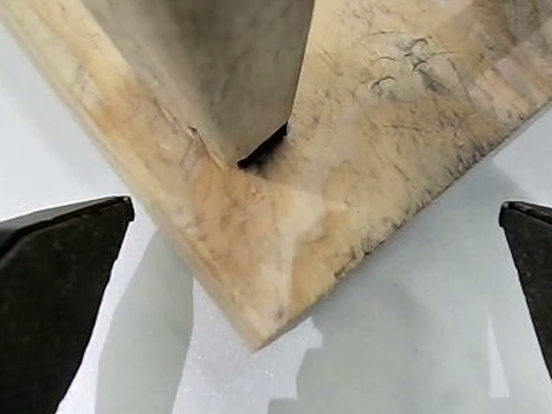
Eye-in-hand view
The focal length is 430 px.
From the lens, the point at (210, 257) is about 9.9 cm away.
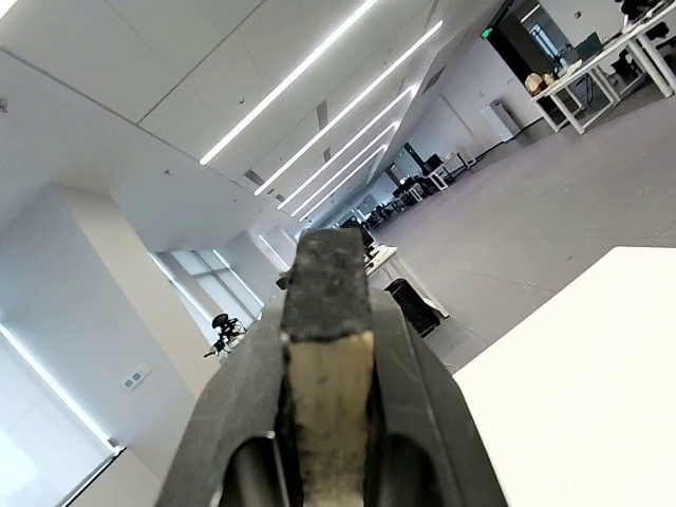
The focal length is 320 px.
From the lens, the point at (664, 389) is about 34.2 cm away.
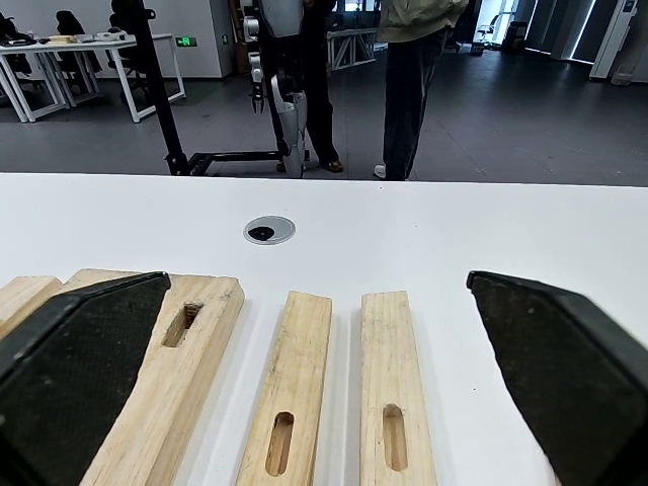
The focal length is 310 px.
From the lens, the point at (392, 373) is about 18.6 cm away.
